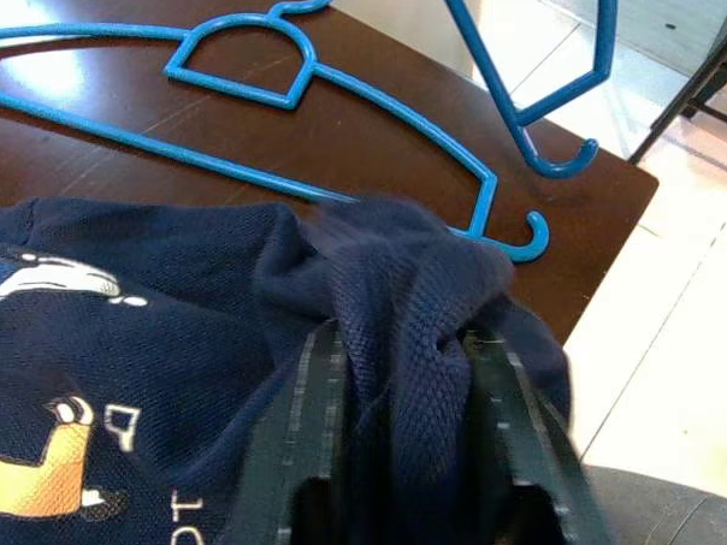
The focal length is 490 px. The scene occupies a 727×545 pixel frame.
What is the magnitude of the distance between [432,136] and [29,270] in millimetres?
180

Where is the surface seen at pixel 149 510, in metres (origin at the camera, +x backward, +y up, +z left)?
(-0.122, -0.060, 0.054)

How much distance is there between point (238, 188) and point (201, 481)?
0.147 metres

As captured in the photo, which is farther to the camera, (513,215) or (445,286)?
(513,215)

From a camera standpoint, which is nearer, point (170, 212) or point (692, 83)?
point (170, 212)

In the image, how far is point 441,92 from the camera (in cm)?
26.0

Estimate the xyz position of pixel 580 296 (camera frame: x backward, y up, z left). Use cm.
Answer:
(-20.8, -1.0, -9.3)

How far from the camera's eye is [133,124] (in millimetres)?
247

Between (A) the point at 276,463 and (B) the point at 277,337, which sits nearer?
(A) the point at 276,463

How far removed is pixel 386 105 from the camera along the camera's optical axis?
253 millimetres

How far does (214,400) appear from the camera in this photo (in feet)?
0.394

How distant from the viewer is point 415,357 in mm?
76

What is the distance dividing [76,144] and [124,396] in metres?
0.173

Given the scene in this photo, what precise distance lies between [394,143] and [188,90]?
11.4 centimetres

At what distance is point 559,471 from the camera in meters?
0.064

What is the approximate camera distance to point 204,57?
0.270 meters

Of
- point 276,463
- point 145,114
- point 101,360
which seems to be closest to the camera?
point 276,463

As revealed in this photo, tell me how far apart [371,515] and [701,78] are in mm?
1428

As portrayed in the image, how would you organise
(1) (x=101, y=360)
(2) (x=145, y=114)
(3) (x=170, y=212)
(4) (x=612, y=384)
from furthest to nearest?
(4) (x=612, y=384)
(2) (x=145, y=114)
(3) (x=170, y=212)
(1) (x=101, y=360)

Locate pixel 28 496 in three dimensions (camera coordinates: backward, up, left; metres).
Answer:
(-0.129, -0.060, 0.089)

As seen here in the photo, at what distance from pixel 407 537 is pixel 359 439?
0.016m

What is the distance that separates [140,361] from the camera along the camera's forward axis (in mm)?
124

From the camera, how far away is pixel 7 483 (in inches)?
5.17
